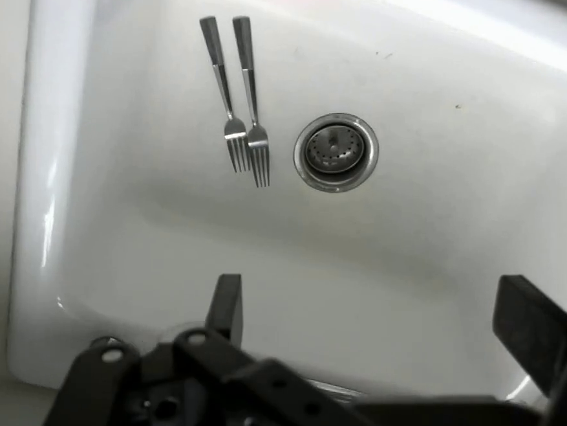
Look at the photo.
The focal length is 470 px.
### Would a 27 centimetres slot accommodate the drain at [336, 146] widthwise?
Yes

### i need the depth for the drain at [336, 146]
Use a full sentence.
From the viewpoint of this photo, the drain at [336, 146] is 25.1 inches away.

